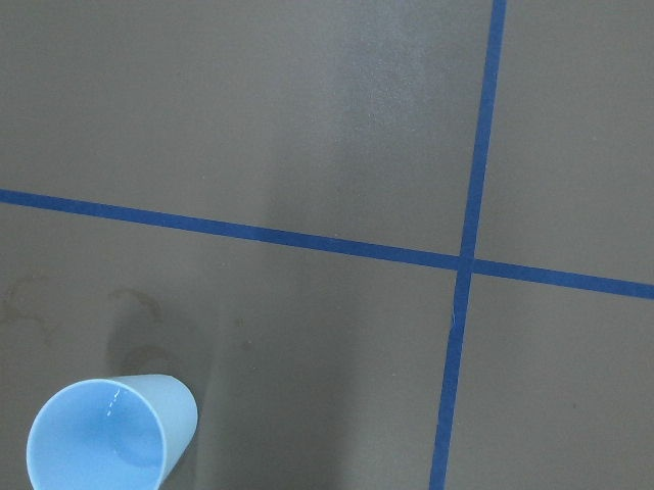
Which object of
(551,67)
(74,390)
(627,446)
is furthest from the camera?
(551,67)

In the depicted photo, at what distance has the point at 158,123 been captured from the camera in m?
0.35

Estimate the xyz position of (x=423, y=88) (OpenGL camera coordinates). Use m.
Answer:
(0.070, 0.113, -0.344)

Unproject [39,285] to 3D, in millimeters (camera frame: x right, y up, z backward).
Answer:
(-210, -31, -344)

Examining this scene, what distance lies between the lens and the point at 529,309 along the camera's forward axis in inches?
12.78

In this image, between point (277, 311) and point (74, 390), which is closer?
point (74, 390)

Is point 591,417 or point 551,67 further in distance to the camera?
point 551,67

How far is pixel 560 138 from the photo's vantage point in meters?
0.34

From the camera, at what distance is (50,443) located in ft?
0.88

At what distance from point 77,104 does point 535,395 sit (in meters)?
0.39

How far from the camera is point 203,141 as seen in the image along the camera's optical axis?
0.35m

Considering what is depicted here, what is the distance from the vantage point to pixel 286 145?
345 millimetres

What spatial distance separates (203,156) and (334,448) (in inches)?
8.94

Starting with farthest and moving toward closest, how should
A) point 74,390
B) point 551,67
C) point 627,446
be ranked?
point 551,67, point 627,446, point 74,390

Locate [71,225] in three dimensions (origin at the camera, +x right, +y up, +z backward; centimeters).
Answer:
(-18.9, 1.3, -34.7)

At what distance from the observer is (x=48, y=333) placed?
340mm

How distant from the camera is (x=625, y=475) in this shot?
31.1cm

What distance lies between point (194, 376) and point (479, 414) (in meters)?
0.20

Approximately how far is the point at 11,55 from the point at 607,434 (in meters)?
0.51

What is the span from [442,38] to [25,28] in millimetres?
321

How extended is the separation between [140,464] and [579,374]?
0.30 meters

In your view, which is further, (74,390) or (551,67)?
(551,67)

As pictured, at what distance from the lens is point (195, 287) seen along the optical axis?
0.34 m
